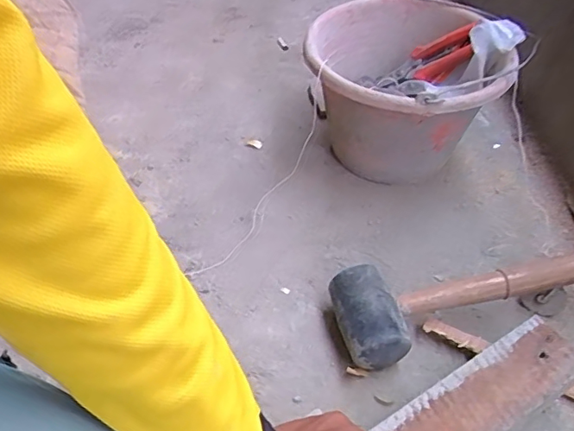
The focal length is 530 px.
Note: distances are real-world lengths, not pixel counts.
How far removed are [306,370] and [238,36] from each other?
687 millimetres

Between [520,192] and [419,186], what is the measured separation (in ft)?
0.46

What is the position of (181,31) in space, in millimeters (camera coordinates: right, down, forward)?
(-199, -347, 989)

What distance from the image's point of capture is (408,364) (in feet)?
1.69

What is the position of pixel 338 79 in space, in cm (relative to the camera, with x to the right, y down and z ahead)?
(5.8, -15.2, 59.2)

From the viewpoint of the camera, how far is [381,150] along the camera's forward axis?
0.65 metres

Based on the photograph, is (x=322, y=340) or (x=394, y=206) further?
(x=394, y=206)

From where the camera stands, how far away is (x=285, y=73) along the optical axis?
886 mm

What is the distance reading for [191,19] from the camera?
3.369ft

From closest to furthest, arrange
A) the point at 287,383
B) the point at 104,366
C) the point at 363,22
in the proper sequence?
1. the point at 104,366
2. the point at 287,383
3. the point at 363,22

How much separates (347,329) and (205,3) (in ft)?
2.68

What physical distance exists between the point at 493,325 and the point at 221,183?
37.0 cm

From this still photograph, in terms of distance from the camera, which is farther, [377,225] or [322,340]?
[377,225]

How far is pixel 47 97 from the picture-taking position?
6.93 inches

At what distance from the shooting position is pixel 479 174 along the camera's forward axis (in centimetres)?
74.6

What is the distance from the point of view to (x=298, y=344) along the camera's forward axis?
21.05 inches

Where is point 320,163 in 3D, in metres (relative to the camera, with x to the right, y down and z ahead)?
(0.046, -0.071, 0.723)

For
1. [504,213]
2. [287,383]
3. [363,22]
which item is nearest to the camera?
[287,383]

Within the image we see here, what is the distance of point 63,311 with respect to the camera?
0.20m

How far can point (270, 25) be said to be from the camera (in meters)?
1.00

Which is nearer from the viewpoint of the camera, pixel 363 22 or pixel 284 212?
pixel 284 212

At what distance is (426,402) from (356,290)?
0.12m

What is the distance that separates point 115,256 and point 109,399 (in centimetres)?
7.6
